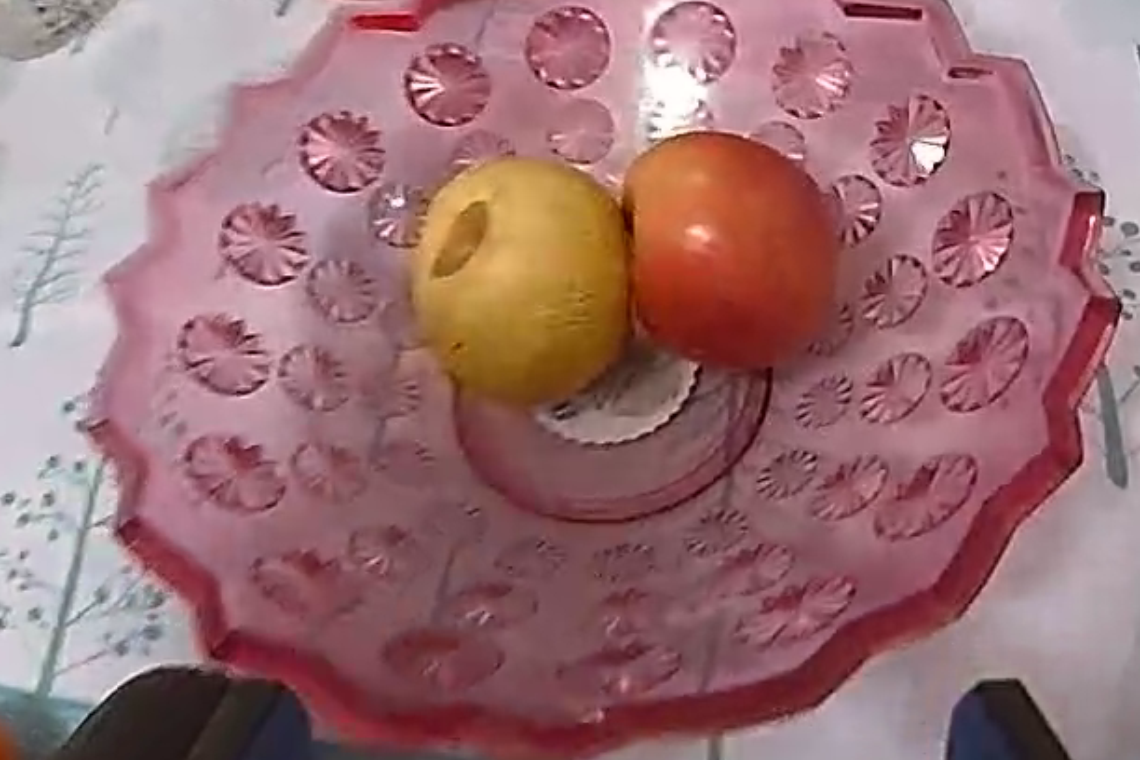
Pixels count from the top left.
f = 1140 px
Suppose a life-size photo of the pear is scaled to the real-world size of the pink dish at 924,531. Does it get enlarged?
yes
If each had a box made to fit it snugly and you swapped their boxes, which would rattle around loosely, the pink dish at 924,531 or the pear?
the pear
